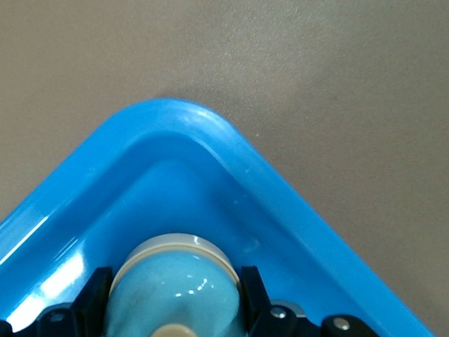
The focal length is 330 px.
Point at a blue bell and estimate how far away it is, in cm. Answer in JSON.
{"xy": [170, 282], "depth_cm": 12.3}
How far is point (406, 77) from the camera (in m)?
0.16
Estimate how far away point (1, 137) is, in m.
0.16
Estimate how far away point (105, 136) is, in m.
0.12
